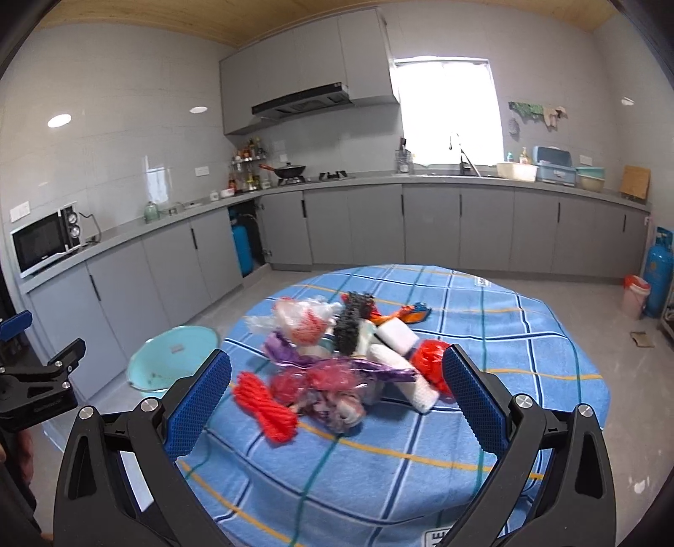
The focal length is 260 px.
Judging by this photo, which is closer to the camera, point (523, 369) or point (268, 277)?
point (523, 369)

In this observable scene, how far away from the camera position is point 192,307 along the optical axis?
5.300ft

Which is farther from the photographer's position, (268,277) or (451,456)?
(268,277)

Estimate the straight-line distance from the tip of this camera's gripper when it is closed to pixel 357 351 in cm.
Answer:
21.7

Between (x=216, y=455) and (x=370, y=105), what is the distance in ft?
8.60

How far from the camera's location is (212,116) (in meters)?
2.15

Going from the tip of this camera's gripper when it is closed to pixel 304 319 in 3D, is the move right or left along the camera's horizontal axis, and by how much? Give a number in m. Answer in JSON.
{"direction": "left", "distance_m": 0.035}

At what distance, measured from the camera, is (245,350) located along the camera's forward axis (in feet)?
1.34

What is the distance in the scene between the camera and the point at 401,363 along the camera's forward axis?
0.30 metres

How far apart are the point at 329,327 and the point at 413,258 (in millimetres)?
1795

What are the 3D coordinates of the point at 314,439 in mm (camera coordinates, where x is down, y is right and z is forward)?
(179, -21, 243)

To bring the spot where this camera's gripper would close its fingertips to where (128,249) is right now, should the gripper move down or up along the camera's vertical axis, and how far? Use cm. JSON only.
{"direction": "up", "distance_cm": 18.4}

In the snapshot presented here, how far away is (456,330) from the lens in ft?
1.32

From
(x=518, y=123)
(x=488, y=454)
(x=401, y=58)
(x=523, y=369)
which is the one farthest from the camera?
(x=401, y=58)

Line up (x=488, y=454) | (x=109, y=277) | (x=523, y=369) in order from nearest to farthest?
1. (x=488, y=454)
2. (x=523, y=369)
3. (x=109, y=277)

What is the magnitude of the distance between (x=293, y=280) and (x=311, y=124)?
161.7 cm

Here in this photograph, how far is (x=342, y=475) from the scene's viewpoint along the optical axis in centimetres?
19.7

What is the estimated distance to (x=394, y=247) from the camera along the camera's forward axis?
6.571ft

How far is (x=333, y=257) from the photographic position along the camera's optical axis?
223.1 centimetres

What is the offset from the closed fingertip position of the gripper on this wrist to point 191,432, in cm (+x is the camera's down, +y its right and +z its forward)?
(1.7, -4.9, -6.2)

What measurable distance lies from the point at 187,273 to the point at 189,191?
100.3 centimetres

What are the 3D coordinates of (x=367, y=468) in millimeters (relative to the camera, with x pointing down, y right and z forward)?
(188, 33, 201)

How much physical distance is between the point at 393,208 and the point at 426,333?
1.61m

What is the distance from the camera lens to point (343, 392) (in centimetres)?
25.8

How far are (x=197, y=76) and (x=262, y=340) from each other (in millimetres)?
2857

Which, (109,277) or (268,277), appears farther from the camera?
(268,277)

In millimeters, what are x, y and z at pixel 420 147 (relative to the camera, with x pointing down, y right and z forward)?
(-1190, 803, 2113)
